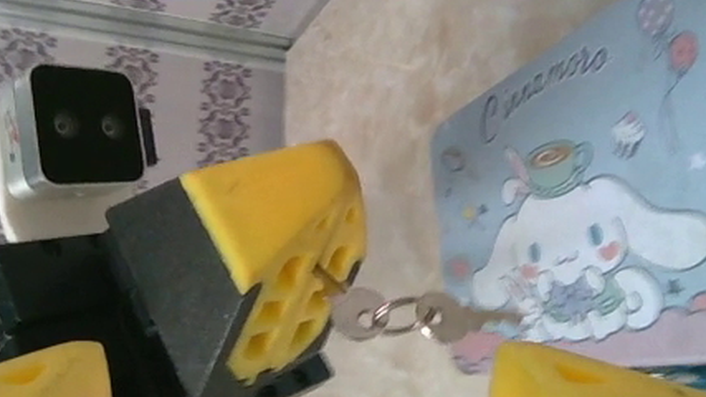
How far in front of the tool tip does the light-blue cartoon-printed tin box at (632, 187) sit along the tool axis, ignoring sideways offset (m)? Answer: Roughly 0.127 metres ahead of the tips.
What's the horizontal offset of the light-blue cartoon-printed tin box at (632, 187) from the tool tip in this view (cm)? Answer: From here, 11.8 centimetres right.
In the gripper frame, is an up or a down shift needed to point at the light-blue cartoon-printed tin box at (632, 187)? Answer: Shift down.
